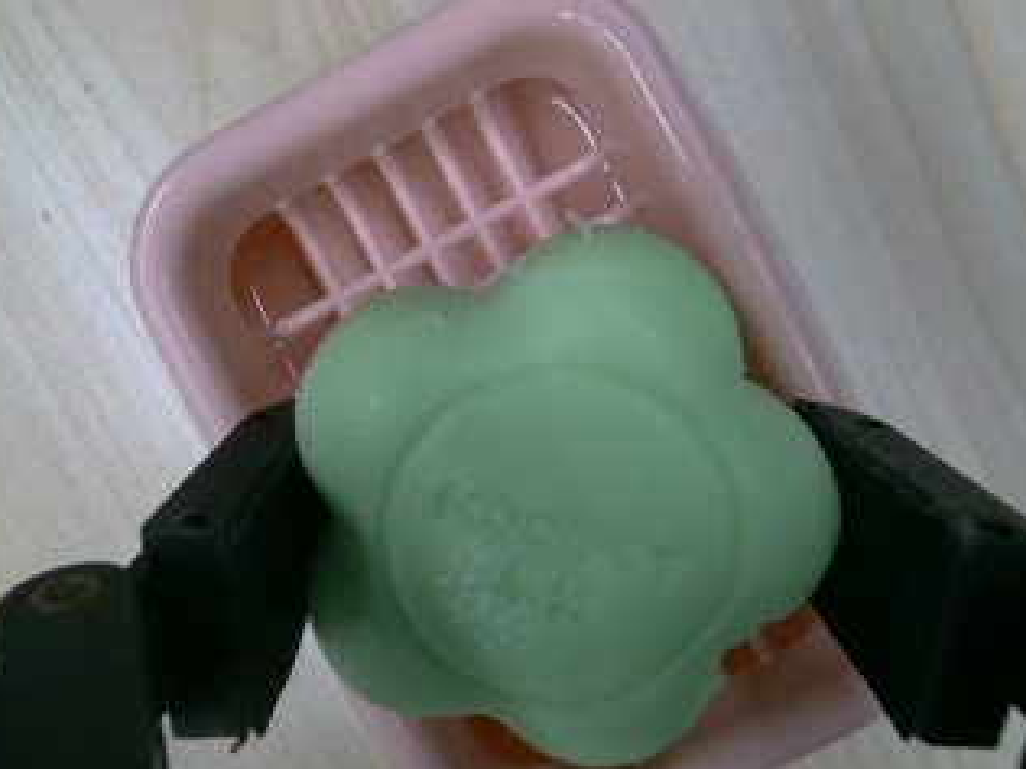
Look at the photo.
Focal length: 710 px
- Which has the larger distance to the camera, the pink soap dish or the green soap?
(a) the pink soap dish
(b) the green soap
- a
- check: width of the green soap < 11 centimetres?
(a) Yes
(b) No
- a
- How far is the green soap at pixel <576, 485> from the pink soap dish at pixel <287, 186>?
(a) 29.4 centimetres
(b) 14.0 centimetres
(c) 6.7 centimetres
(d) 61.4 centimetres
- c
